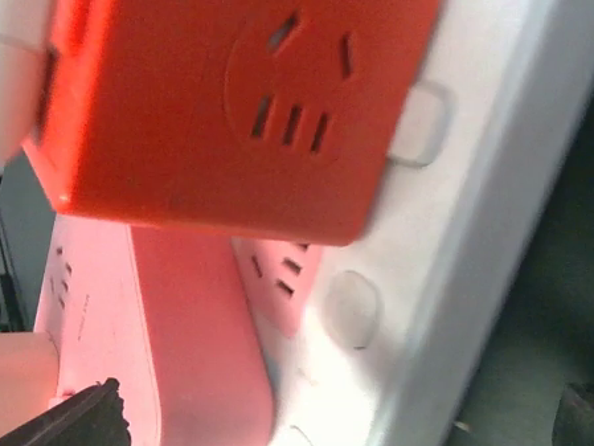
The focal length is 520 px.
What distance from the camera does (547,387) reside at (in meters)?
0.106

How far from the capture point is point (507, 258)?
10.2cm

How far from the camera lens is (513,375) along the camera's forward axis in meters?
0.112

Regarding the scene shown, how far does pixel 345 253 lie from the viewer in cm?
11.4

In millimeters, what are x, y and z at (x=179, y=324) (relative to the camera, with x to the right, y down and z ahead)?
(-29, 25, 130)

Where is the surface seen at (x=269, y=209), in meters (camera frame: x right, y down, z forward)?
(-0.005, -0.002, 0.095)

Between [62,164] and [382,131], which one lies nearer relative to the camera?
[62,164]

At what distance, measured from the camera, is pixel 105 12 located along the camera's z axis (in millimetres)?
72

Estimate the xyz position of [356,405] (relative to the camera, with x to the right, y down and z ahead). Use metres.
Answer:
(0.013, 0.039, 0.109)

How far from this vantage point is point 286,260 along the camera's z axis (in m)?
0.132

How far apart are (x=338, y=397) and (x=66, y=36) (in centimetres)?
8.7

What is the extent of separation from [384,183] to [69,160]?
59mm

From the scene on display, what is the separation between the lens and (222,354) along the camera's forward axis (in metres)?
0.131

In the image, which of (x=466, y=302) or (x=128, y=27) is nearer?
(x=128, y=27)

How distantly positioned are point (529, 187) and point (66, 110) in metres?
0.082

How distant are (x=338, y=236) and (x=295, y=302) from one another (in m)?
0.028

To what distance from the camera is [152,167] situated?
0.270 ft

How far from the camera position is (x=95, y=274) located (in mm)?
157

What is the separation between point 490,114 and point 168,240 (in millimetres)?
92

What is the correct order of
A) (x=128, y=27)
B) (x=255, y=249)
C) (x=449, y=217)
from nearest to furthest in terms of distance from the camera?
(x=128, y=27) < (x=449, y=217) < (x=255, y=249)

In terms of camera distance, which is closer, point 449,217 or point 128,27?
point 128,27

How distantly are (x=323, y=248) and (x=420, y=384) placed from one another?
37 mm

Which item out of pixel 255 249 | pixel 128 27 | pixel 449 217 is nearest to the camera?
pixel 128 27
